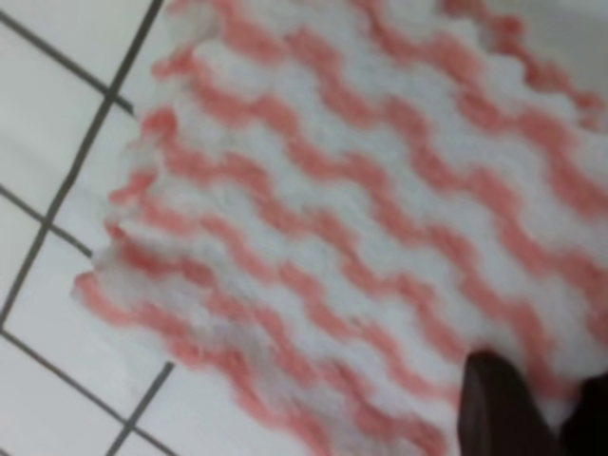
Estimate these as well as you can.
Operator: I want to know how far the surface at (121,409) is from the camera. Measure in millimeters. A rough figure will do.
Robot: 192
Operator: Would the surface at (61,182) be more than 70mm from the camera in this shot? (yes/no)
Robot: Yes
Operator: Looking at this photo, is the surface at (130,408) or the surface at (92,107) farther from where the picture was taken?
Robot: surface at (130,408)
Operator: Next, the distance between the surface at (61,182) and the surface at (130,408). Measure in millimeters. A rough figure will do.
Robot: 76
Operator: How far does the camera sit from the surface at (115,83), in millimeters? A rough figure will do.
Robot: 156
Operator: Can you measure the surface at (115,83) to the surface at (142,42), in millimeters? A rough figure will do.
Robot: 14
